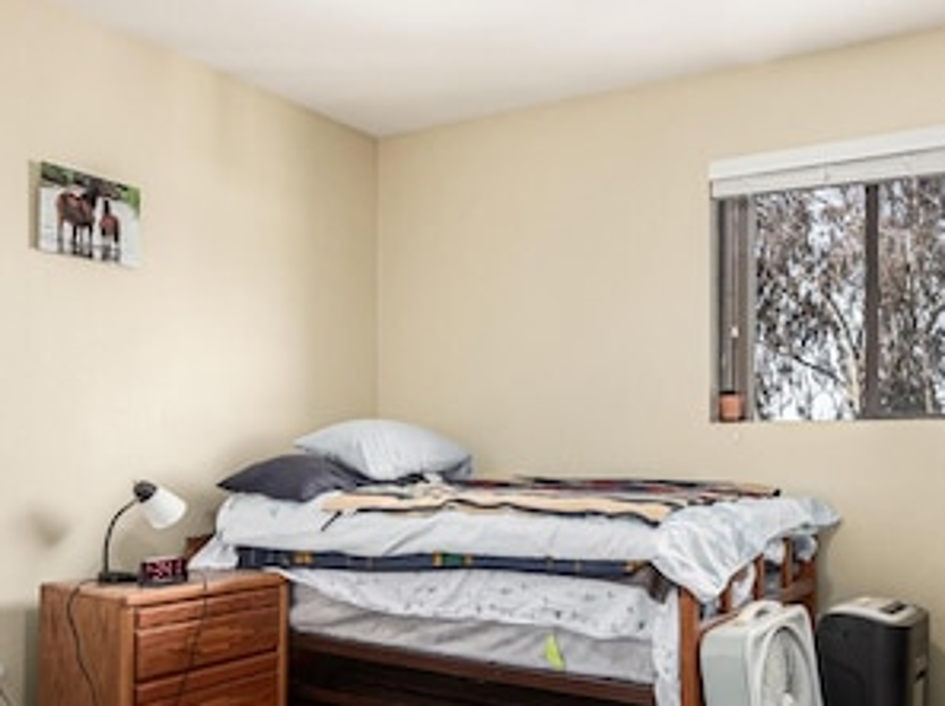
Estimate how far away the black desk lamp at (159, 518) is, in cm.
326.7
